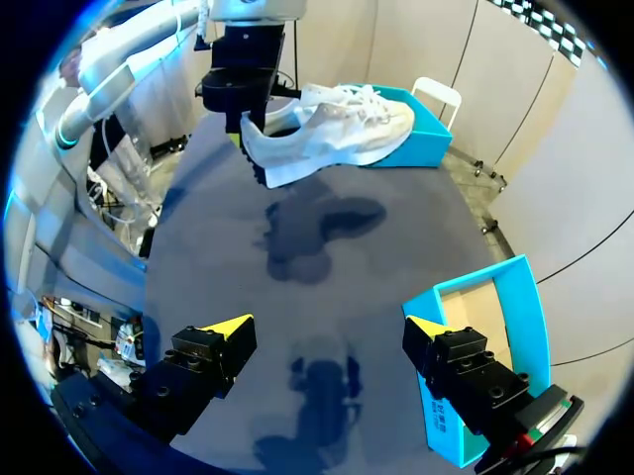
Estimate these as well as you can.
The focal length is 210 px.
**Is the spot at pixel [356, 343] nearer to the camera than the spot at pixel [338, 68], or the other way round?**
the spot at pixel [356, 343]

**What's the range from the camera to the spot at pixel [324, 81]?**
145.7 centimeters

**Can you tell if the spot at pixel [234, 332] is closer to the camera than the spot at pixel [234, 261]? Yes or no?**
yes

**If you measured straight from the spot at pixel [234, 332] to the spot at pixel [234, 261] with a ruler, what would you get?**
39.8 centimeters

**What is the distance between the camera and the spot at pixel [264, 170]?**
29.1 centimeters

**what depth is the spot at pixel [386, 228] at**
50.2 centimeters

